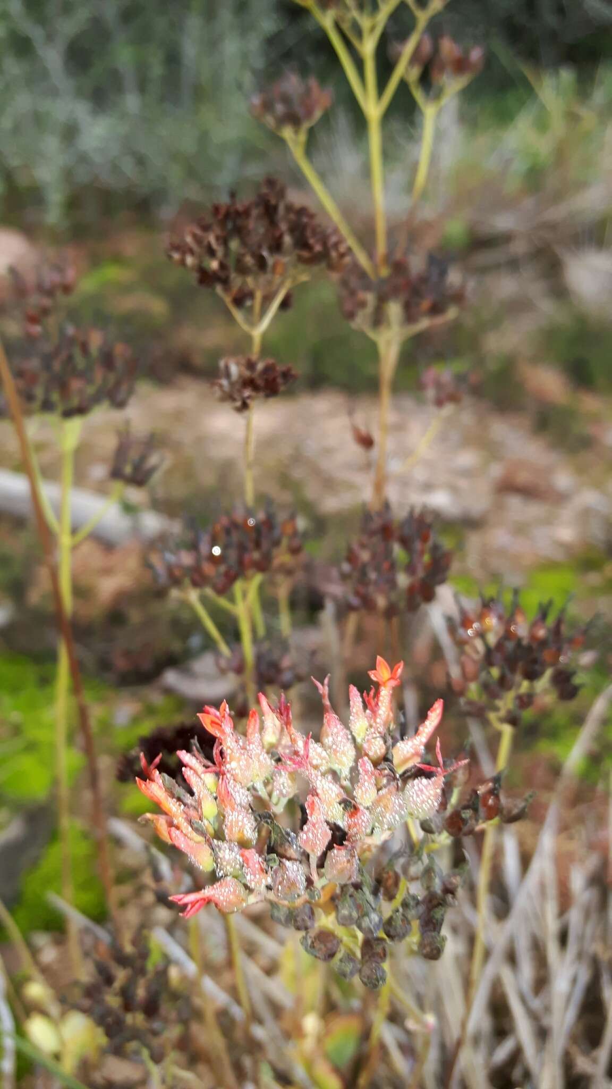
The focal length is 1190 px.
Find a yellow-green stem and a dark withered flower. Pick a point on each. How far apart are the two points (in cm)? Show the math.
Yellow-green stem: at (64, 682), depth ≈ 28.5 cm
Dark withered flower: at (257, 247), depth ≈ 22.2 cm
Difference across the image ≈ 10.1 cm
Depth difference = 28.5 - 22.2 = 6.3 cm
Total distance = √(difference across the image² + depth difference²) = √(10.1² + 6.3²) = 11.9 cm
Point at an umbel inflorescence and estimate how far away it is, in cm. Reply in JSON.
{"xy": [317, 824], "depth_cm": 17.1}
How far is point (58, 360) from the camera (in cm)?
26.6
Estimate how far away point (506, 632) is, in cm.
22.7
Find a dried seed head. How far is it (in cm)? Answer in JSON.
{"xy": [291, 103], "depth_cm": 26.9}
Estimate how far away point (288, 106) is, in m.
0.269
